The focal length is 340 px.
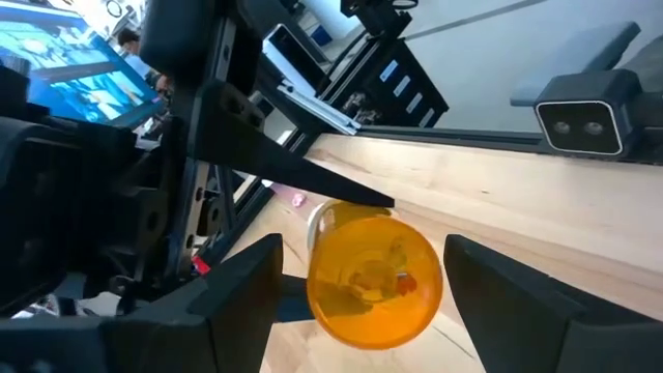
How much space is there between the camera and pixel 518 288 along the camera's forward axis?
0.070 m

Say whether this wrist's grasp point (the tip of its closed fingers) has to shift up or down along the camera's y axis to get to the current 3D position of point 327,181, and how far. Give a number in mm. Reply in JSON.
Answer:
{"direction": "up", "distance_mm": 22}

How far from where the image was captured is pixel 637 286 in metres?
0.166

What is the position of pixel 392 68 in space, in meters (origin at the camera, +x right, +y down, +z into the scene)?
(0.105, -0.221, 0.609)

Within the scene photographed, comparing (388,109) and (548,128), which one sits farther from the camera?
(388,109)

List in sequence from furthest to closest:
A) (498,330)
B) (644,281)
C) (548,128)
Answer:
(548,128)
(644,281)
(498,330)

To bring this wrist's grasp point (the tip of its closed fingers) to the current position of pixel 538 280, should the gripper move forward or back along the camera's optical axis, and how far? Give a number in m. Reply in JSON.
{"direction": "back", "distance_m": 0.038}

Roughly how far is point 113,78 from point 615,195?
4.116 feet

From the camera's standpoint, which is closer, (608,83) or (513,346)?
(513,346)

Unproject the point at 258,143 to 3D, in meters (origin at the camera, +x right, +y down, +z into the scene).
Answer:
(-0.030, -0.019, 0.134)

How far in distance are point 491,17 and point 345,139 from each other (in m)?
2.226

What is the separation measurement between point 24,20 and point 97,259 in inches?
43.29

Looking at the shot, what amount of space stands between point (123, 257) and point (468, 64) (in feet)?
7.251

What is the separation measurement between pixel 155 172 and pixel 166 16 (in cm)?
5.9

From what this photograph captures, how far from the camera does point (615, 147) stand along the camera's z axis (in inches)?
7.71

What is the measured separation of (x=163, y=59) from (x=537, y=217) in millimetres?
233

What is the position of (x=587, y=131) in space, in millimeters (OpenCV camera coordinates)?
(152, -35, 199)

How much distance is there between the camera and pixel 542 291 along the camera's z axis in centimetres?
6.6

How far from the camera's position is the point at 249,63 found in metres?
0.171

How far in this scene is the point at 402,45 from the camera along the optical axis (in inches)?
24.09

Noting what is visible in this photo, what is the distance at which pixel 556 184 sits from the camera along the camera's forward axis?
22.8 cm

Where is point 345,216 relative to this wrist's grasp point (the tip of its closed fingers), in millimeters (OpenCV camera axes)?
(-6, -10, 8)

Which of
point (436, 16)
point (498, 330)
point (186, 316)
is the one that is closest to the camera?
point (186, 316)

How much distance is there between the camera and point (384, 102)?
2.003 ft

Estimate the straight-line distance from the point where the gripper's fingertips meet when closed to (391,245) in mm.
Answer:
9

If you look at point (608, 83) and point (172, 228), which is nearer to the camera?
point (172, 228)

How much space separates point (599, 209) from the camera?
20.0 cm
